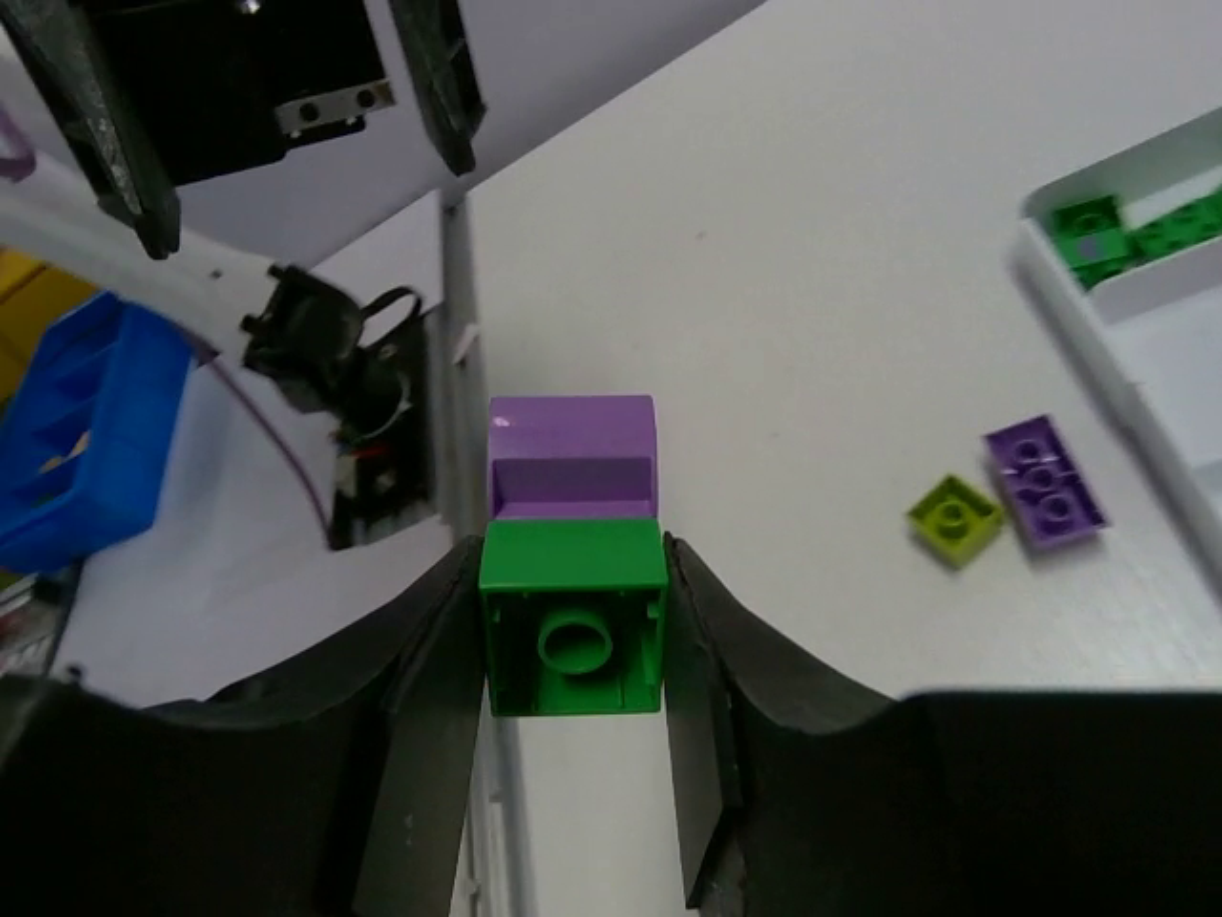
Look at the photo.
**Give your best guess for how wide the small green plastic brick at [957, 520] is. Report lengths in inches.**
roughly 1.4 inches

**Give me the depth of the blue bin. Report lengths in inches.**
roughly 32.2 inches

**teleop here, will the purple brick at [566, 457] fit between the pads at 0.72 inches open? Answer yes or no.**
no

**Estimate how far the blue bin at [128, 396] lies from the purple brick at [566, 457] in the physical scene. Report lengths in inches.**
roughly 33.9 inches

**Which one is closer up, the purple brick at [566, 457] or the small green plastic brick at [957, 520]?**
the purple brick

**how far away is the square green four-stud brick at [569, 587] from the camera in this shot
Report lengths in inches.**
roughly 4.9 inches

